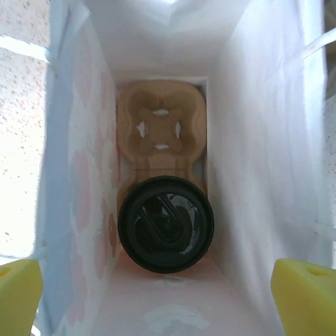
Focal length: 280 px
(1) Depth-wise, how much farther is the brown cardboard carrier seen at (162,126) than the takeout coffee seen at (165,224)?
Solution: 122 millimetres
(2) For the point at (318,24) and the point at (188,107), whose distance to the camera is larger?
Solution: The point at (188,107)
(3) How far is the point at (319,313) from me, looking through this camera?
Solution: 70 millimetres
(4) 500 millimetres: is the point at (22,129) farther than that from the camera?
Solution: No
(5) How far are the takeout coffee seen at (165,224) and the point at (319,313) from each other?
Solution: 179 millimetres
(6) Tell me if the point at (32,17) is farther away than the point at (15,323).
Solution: Yes
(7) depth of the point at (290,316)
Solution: 85 millimetres
